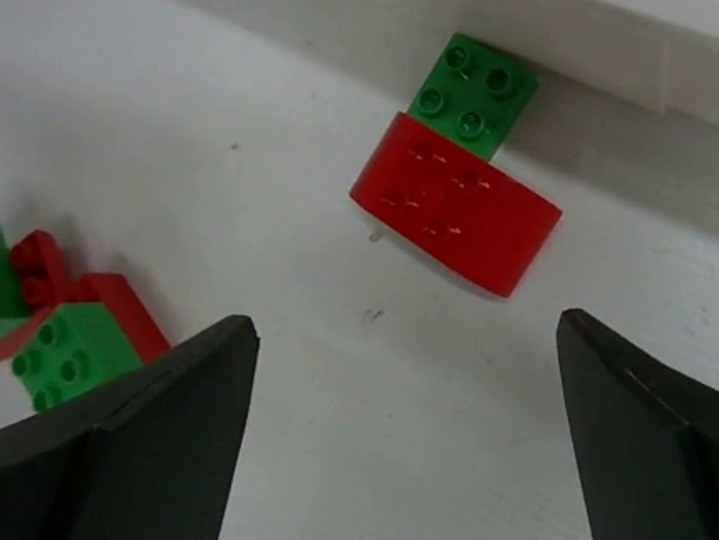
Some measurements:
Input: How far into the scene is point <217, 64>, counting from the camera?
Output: The depth at point <217, 64> is 26.4 centimeters.
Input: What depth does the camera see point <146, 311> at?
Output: Seen from the camera, point <146, 311> lies at a depth of 27.2 centimeters.
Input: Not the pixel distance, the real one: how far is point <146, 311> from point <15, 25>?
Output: Point <146, 311> and point <15, 25> sit about 15.5 centimeters from each other.
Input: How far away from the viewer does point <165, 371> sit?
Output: The depth at point <165, 371> is 11.2 centimeters.
